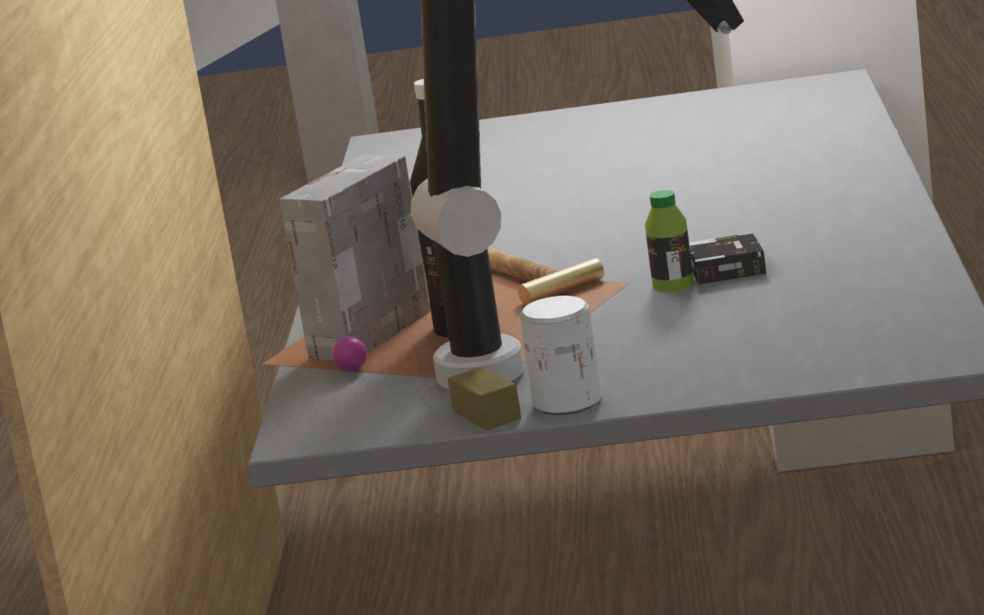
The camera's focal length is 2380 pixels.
Tell me the distance from the camera to the hammer @ (544, 275). Report lengths in feet. Format: JSON -> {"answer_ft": 9.5}
What's the as-the-crow-flies distance from the ball @ (349, 354) to the box @ (355, 254) (feet)? Format: JSON -> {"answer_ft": 0.4}
How far does the hammer @ (544, 275) sit from the can @ (560, 355) (feet)? Format: JSON -> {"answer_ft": 1.3}
Tell me whether the spot at pixel (836, 30) is closer to the camera than the ball @ (349, 354). Format: JSON -> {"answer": false}
Work out how far the spot at pixel (730, 174) is from the camera's viewpoint. Report lengths in feet. Format: JSON -> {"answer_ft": 10.7}
